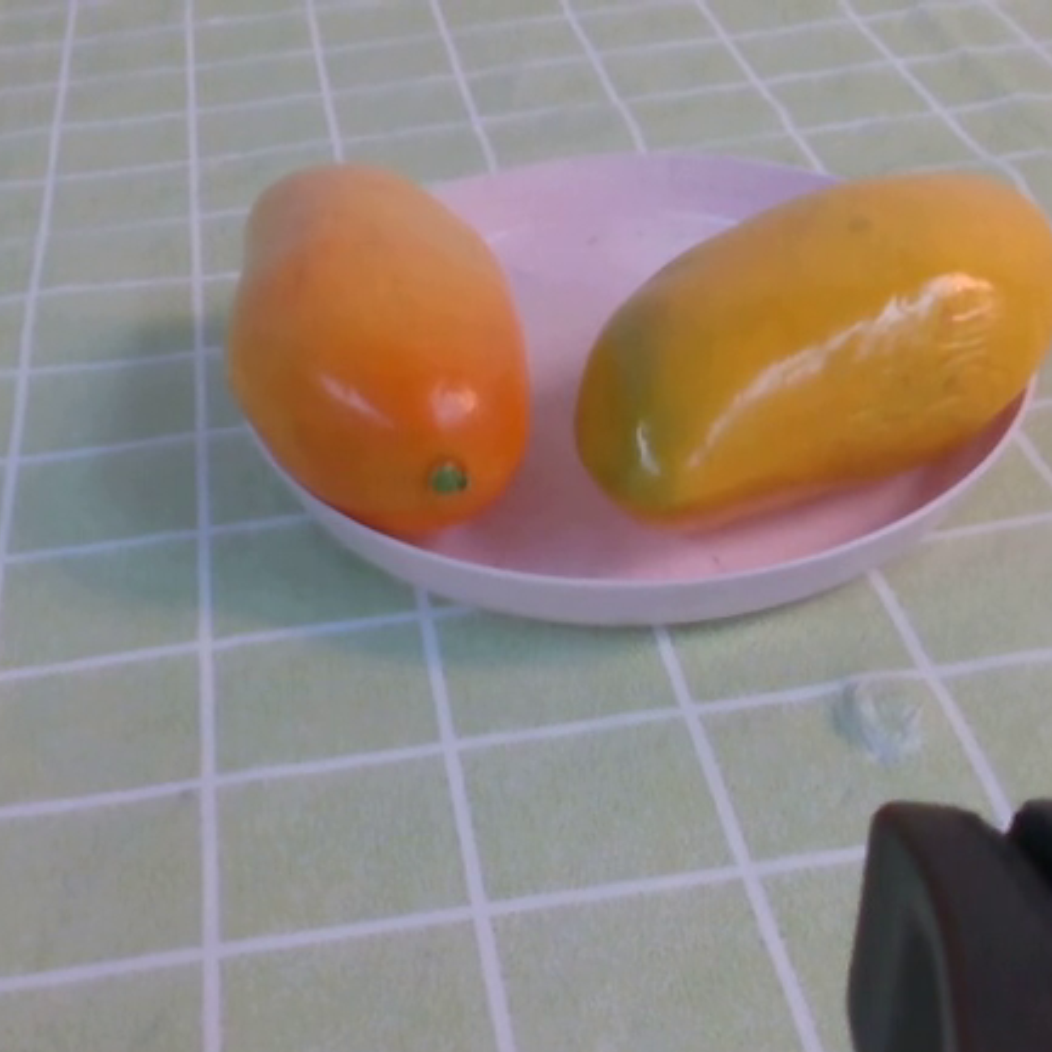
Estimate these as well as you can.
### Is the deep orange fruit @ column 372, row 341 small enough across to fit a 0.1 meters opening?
Yes.

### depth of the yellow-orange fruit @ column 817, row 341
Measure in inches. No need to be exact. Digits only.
11

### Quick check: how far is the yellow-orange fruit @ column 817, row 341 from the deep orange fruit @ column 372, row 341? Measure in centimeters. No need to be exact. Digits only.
9

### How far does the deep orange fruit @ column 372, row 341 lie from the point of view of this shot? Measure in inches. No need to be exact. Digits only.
11

